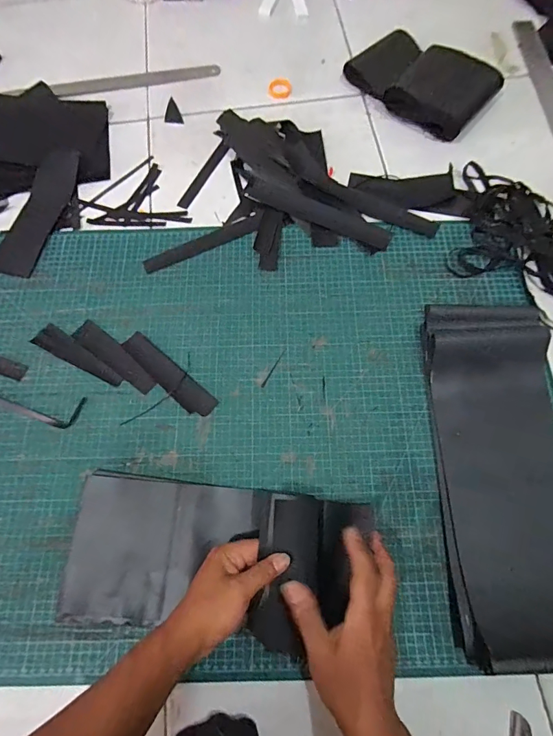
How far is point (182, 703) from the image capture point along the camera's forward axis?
425 millimetres

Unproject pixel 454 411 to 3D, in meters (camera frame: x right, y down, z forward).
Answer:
(0.230, 0.056, 0.515)

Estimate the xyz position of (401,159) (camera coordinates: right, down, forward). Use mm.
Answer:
(214, -357, 680)

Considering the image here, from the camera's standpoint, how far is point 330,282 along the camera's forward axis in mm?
602

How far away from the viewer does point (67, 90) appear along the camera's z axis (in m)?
0.766

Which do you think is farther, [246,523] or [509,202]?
[509,202]

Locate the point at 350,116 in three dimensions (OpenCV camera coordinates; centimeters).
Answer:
(13.2, -44.7, 70.8)

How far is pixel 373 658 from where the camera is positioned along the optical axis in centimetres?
34.8

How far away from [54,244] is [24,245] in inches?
1.76

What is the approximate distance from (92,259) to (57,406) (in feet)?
0.782

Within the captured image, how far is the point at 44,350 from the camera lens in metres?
0.574

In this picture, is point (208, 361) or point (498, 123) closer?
point (208, 361)

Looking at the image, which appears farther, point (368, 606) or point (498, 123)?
point (498, 123)

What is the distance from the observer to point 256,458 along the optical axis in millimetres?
513

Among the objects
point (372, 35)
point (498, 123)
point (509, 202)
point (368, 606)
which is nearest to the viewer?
point (368, 606)

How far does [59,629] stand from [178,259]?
50.7cm

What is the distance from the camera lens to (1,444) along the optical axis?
528mm

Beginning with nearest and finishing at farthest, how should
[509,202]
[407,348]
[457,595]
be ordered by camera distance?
[457,595] < [407,348] < [509,202]

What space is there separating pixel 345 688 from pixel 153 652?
0.168 metres

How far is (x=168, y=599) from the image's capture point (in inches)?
17.75

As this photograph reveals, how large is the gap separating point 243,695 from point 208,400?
0.335m

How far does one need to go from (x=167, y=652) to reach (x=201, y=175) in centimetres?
66.9

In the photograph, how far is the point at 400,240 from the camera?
623 millimetres
